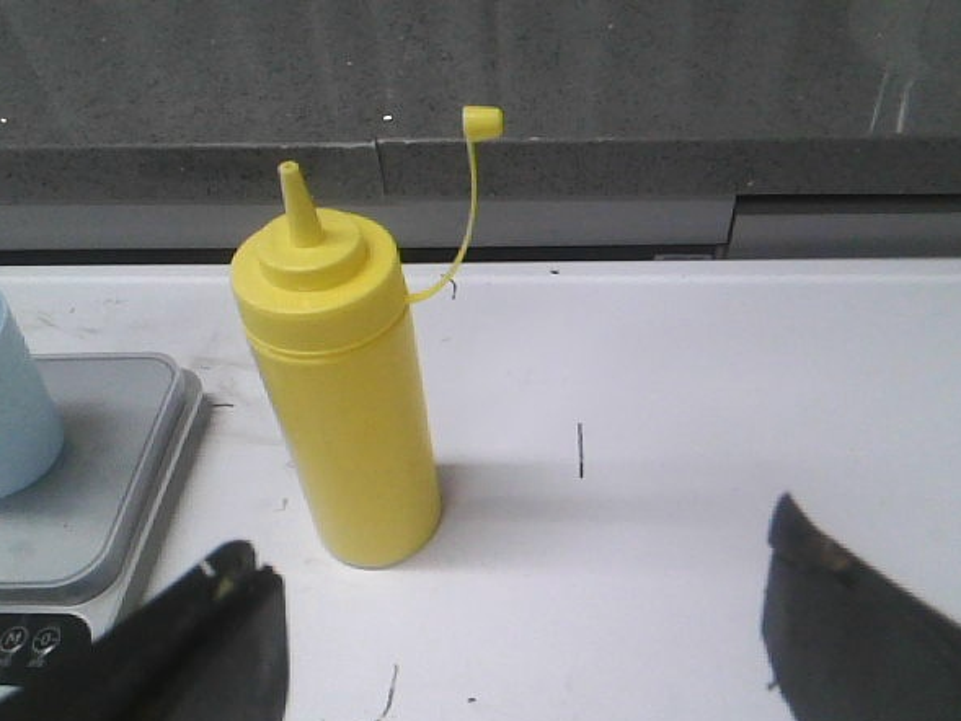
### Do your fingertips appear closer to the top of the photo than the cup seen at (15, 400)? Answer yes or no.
no

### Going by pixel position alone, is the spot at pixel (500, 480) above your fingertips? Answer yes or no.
yes

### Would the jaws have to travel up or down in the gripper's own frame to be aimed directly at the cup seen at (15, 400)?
down

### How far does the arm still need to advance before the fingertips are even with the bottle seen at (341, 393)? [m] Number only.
0.179

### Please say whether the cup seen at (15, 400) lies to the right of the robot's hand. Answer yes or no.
no

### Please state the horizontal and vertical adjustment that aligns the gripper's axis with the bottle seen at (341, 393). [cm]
left 6.4; down 4.1

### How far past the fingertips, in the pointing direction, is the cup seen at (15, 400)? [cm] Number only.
22.8

